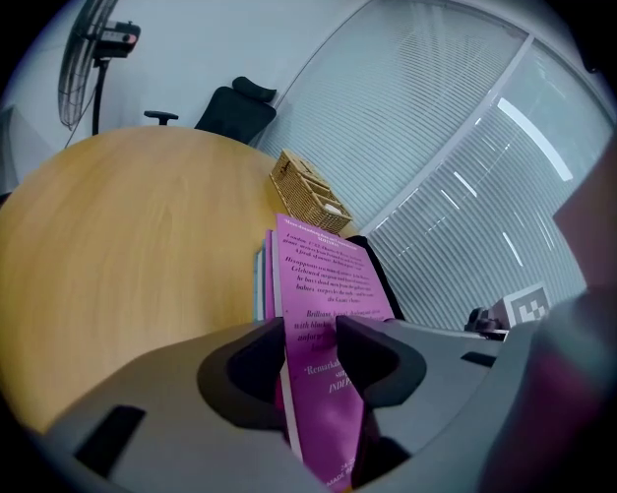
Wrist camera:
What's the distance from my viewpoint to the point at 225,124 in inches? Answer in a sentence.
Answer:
Along the camera's viewing axis, the point at 225,124 is 30.2 inches out.
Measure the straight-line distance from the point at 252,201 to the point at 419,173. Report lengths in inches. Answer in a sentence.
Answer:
A string stretched from the point at 252,201 to the point at 419,173 would measure 22.6 inches.
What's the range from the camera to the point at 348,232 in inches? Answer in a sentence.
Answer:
The estimated depth of the point at 348,232 from the camera is 21.3 inches.
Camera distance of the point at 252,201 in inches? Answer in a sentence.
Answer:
Along the camera's viewing axis, the point at 252,201 is 12.6 inches out.
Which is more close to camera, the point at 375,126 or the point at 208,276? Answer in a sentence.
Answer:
Looking at the point at 375,126 and the point at 208,276, what sits nearer the lens is the point at 208,276.
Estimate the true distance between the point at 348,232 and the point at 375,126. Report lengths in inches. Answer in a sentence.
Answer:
Going straight from the point at 348,232 to the point at 375,126 covers 19.2 inches.
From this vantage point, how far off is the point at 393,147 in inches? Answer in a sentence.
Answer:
The range from the camera to the point at 393,147 is 19.1 inches.
